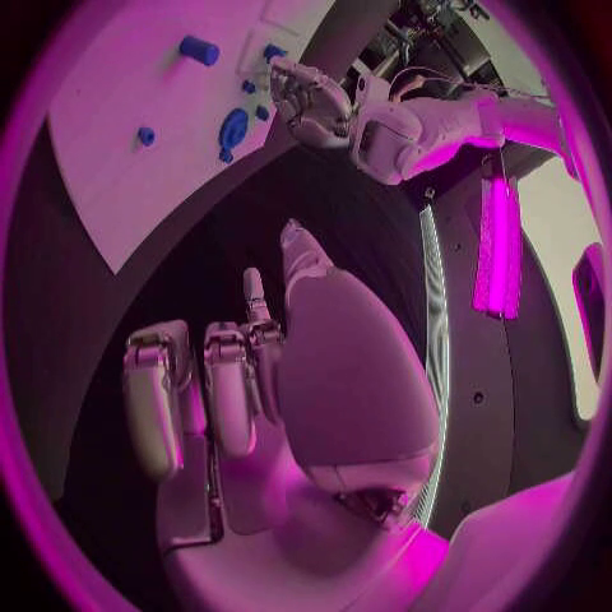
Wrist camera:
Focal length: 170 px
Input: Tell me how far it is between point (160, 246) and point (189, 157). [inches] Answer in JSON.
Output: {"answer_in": 5.6}
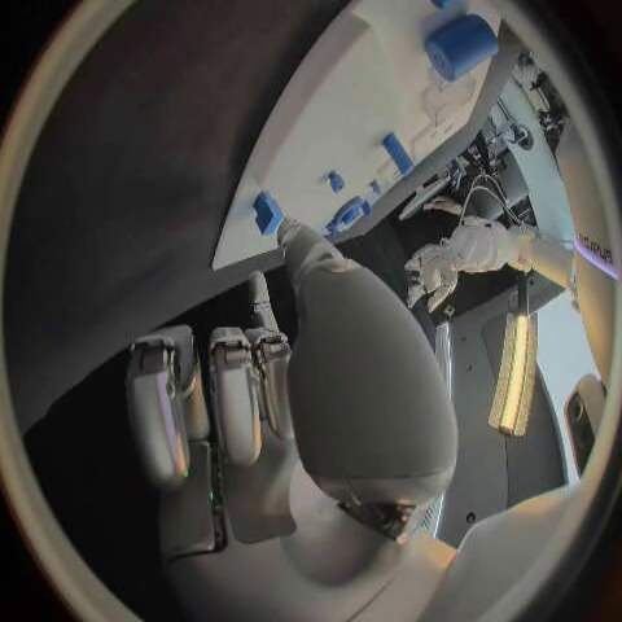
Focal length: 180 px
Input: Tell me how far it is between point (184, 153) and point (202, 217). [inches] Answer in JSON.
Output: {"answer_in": 2.2}
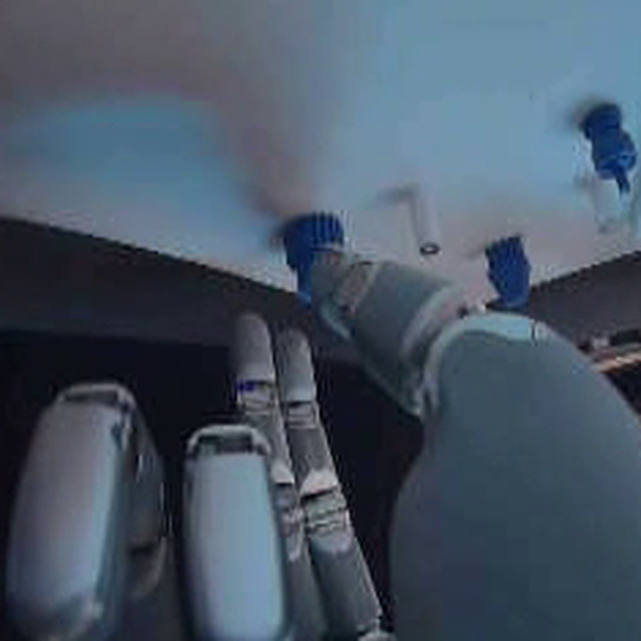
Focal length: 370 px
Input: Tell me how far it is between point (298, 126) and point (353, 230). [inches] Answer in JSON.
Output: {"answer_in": 2.1}
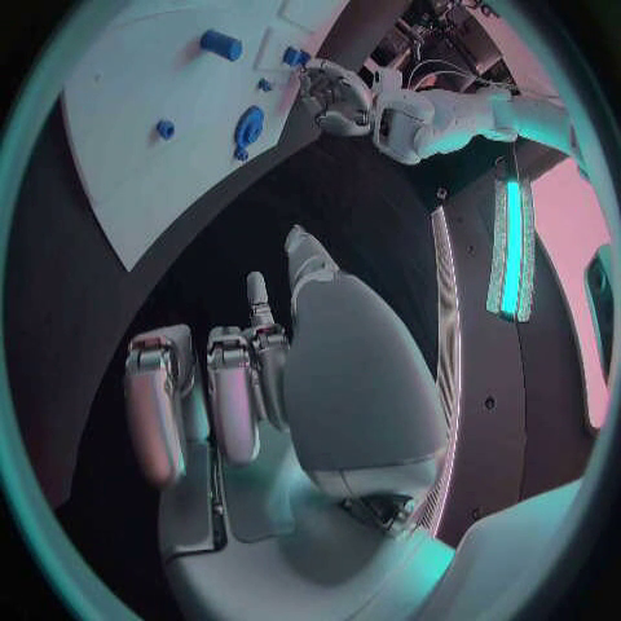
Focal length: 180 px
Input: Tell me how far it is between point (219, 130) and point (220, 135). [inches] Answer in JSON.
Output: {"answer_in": 0.4}
